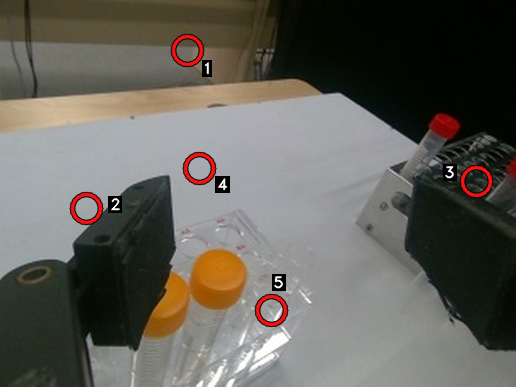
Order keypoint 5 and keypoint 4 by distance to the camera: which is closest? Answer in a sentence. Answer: Comparing keypoint 5 with keypoint 4, the nearer to the camera is keypoint 5.
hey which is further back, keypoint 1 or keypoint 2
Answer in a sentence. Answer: Comparing how far keypoint 1 and keypoint 2 are from the camera, the farther is keypoint 1.
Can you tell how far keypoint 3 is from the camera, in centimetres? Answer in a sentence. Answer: The depth of keypoint 3 is 34.4cm.
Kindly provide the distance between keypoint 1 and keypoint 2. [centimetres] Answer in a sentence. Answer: Keypoint 1 and keypoint 2 are 242.0cm apart.
